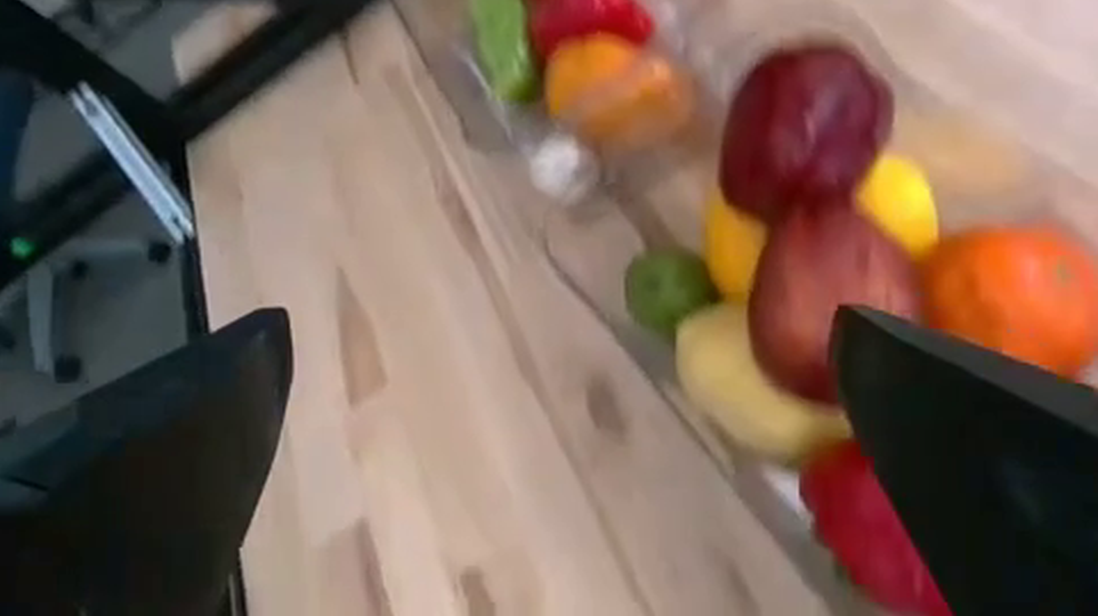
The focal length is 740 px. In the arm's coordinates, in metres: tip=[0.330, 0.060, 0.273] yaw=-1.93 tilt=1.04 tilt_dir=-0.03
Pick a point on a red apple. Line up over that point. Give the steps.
Red apple: pixel (834, 263)
Going straight down, the gripper lands at: (847, 585)
Error right in the picture ≈ 0.032 m
Error up in the picture ≈ 0.089 m
Picture right, in the arm's axes = (cos(yaw), sin(yaw)) = (cos(-1.93), sin(-1.93)) = (-0.352, -0.936)
Picture up, in the arm's axes = (-sin(yaw), cos(yaw)) = (0.936, -0.352)
Move = error right × picture right + error up × picture up = 0.032 × (-0.352, -0.936) + 0.089 × (0.936, -0.352) = (0.072, -0.061) m
Goal = tip + move = (0.330, 0.060) + (0.072, -0.061) = (0.402, -0.001) m
Length of the move = √(0.072² + (-0.061)²) = 0.094 m
Lined up to begin with (within 0.02 m)? 0.094 ≥ 0.02, so no
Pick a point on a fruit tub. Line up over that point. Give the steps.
Fruit tub: pixel (1000, 183)
Going straight down, the gripper lands at: (847, 585)
Error right in the picture ≈ 0.112 m
Error up in the picture ≈ 0.170 m
Picture right, in the arm's axes = (cos(yaw), sin(yaw)) = (cos(-1.93), sin(-1.93)) = (-0.352, -0.936)
Picture up, in the arm's axes = (-sin(yaw), cos(yaw)) = (0.936, -0.352)
Move = error right × picture right + error up × picture up = 0.112 × (-0.352, -0.936) + 0.170 × (0.936, -0.352) = (0.120, -0.165) m
Goal = tip + move = (0.330, 0.060) + (0.120, -0.165) = (0.450, -0.105) m
Length of the move = √(0.120² + (-0.165)²) = 0.204 m
Lined up to begin with (within 0.02 m)? 0.204 ≥ 0.02, so no
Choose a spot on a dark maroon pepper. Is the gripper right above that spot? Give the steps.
Dark maroon pepper: pixel (590, 5)
Going straight down, the gripper lands at: (847, 585)
Error right in the picture ≈ -0.064 m
Error up in the picture ≈ 0.322 m
Picture right, in the arm's axes = (cos(yaw), sin(yaw)) = (cos(-1.93), sin(-1.93)) = (-0.352, -0.936)
Picture up, in the arm's axes = (-sin(yaw), cos(yaw)) = (0.936, -0.352)
Move = error right × picture right + error up × picture up = -0.064 × (-0.352, -0.936) + 0.322 × (0.936, -0.352) = (0.324, -0.053) m
Goal = tip + move = (0.330, 0.060) + (0.324, -0.053) = (0.654, 0.007) m
Length of the move = √(0.324² + (-0.053)²) = 0.328 m
Lined up (within 0.02 m)? 0.328 ≥ 0.02, so no
